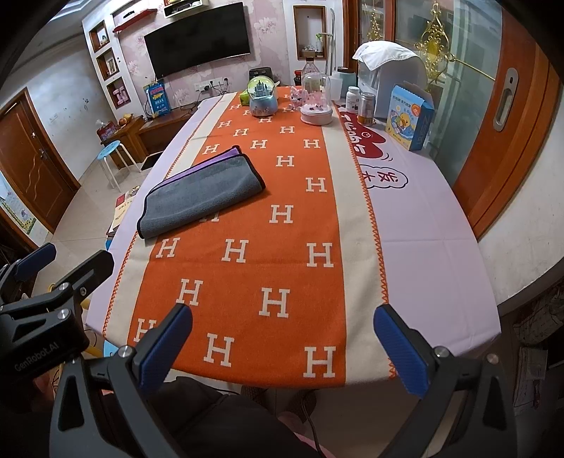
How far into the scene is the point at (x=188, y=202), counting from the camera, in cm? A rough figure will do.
That's 45 cm.
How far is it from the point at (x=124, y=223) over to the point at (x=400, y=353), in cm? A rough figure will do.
roughly 61 cm
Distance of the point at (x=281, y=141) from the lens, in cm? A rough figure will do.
The camera is 57 cm from the point at (x=281, y=141).
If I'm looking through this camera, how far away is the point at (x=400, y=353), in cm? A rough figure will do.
I'd estimate 8 cm.
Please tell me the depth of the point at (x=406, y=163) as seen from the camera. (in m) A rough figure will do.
That's 0.49 m.
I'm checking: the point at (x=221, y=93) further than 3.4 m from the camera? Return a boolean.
False
